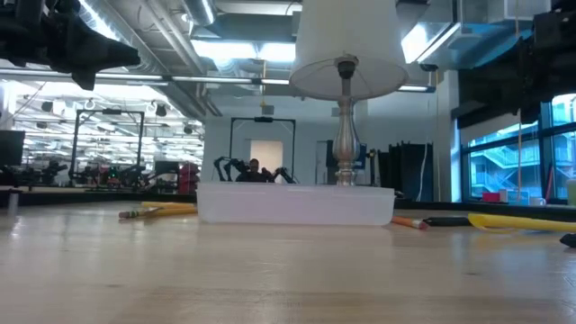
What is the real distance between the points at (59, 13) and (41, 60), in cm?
6.8
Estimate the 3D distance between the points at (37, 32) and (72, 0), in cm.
13.5
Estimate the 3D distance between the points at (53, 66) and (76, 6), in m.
0.097
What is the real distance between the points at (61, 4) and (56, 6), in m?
0.010
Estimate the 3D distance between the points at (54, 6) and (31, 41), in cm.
5.8
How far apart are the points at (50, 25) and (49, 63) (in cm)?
6.4
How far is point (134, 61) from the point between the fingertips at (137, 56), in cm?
1.0
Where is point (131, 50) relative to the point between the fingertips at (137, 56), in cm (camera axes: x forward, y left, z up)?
-1.4, 0.0, 0.2
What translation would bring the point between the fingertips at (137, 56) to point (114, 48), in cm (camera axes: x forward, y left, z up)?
-2.6, 1.7, 0.1
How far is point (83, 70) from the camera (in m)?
0.403
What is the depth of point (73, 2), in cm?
40.5
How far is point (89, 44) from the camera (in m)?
0.377
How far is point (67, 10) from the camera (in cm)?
40.2
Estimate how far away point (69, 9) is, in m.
0.405
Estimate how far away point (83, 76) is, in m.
0.466
